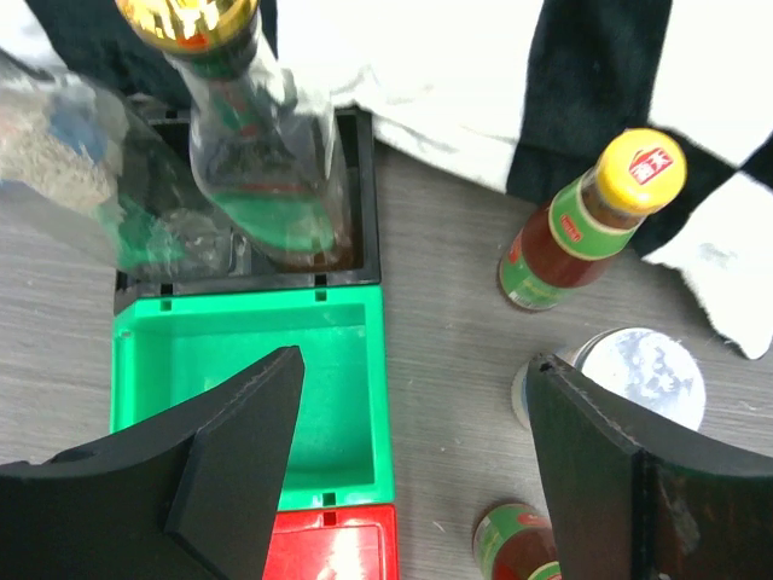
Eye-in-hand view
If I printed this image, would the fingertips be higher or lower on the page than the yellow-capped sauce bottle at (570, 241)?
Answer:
In the image, the fingertips appear lower than the yellow-capped sauce bottle at (570, 241).
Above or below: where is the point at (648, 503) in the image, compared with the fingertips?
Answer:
The point at (648, 503) appears below the fingertips in the image.
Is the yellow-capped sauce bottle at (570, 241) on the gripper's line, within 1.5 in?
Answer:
No
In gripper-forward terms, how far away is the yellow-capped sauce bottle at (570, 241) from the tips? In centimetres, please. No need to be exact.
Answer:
The yellow-capped sauce bottle at (570, 241): 10 cm.
